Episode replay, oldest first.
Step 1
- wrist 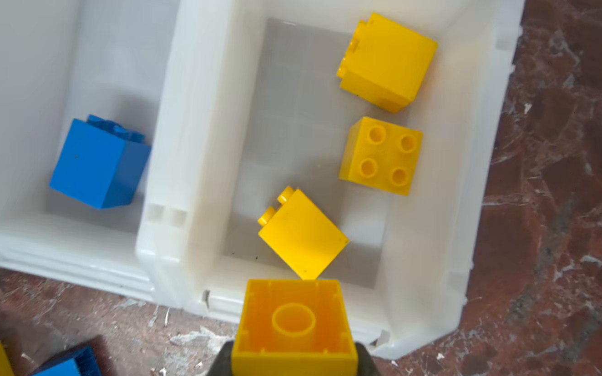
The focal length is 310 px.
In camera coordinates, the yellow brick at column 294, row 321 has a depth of 91 mm.
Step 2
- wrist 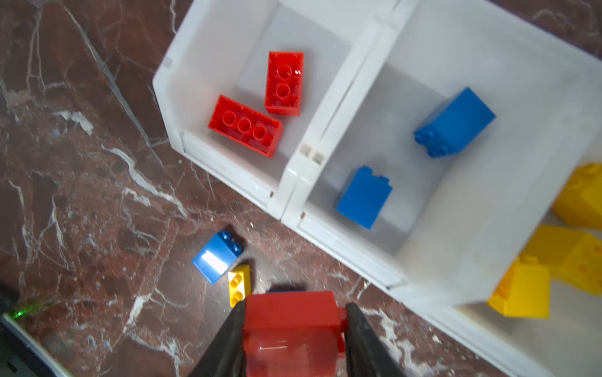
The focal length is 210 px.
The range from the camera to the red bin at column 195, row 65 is 161 mm.
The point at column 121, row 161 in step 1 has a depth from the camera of 167 mm.
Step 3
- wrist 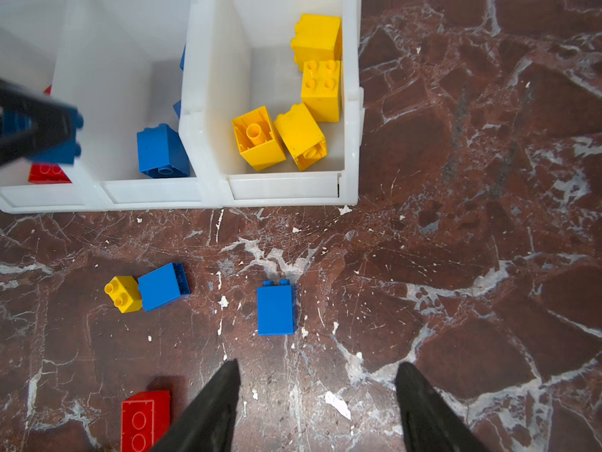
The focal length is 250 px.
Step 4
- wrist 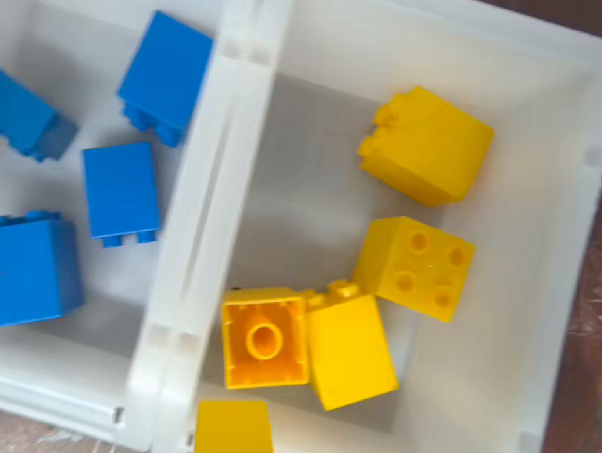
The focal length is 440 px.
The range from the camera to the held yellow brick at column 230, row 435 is 90 mm.
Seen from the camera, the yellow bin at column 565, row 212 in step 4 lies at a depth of 159 mm.
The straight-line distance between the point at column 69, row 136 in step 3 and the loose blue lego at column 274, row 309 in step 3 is 172 mm.
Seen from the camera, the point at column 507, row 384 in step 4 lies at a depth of 161 mm.
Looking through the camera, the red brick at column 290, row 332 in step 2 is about 81 mm away.
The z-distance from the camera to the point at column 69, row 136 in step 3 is 148 mm.
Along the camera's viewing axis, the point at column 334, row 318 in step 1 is 92 mm out.
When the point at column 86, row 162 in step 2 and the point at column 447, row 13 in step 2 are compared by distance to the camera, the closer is the point at column 447, row 13 in step 2.
